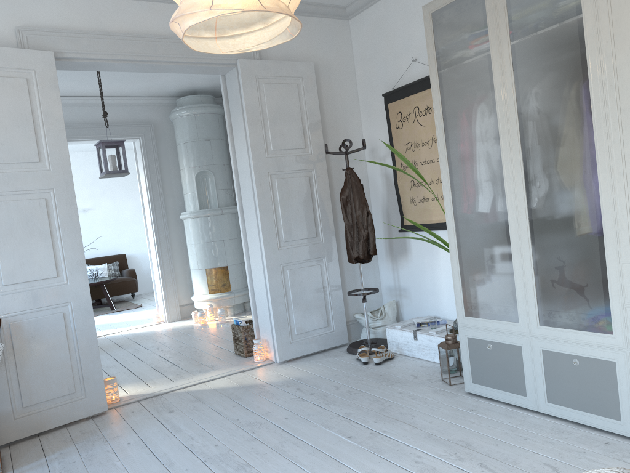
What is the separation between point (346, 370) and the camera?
387cm

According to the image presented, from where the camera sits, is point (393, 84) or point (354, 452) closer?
point (354, 452)

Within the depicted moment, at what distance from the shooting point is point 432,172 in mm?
4093

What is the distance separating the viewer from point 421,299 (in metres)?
4.43

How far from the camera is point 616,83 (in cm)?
217

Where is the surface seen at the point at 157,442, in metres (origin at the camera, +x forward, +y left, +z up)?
(2.98, 0.86, -1.07)

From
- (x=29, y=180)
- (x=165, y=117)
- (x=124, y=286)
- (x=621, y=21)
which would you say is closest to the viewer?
(x=621, y=21)

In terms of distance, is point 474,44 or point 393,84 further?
point 474,44

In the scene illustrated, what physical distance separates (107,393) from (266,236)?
1569 millimetres

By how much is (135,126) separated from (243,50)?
222 inches

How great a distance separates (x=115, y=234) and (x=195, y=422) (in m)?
7.93

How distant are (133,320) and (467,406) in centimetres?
557

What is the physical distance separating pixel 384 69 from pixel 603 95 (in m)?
2.44

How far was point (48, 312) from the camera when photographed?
337cm

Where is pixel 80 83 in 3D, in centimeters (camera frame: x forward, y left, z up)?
(581, 249, 173)

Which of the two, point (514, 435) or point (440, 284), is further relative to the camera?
point (440, 284)

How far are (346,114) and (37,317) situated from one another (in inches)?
113

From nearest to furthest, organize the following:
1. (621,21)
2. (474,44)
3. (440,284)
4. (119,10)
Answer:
(621,21)
(119,10)
(440,284)
(474,44)

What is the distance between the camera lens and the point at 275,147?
13.9 feet

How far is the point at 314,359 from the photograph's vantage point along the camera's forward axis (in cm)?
425

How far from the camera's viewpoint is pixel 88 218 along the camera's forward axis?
10165 mm

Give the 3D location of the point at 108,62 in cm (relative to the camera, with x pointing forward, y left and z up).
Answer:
(369, 140, 124)

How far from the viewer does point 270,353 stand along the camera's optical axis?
4364 millimetres
